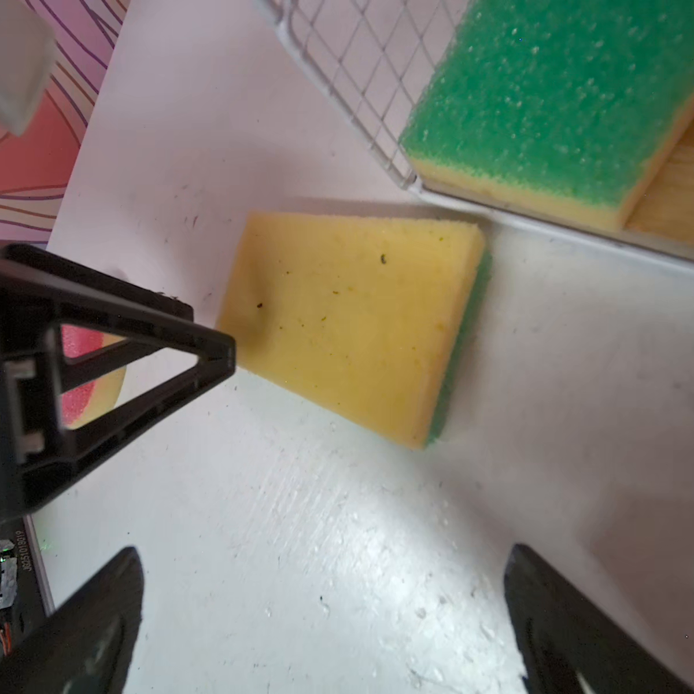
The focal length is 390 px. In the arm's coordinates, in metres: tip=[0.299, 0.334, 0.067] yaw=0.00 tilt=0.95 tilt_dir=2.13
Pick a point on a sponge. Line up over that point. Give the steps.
Sponge: at (346, 307)
Spot straight below the gripper: (417, 539)
Gap right in the picture: about -0.018 m
Gap up in the picture: about 0.081 m
Picture right, in the arm's axes = (cos(yaw), sin(yaw)) = (cos(0.00), sin(0.00)) = (1.000, 0.000)
Picture up, in the arm's axes = (-sin(yaw), cos(yaw)) = (0.000, 1.000)
Move = gap right * picture right + gap up * picture up = -0.018 * (1.000, 0.000) + 0.081 * (0.000, 1.000) = (-0.018, 0.081) m
Target = tip + move = (0.299, 0.334) + (-0.018, 0.081) = (0.281, 0.415) m
Length of the move = sqrt((-0.018)^2 + 0.081^2) = 0.083 m
Lined up before moving (within 0.02 m)? 0.083 >= 0.02, so no
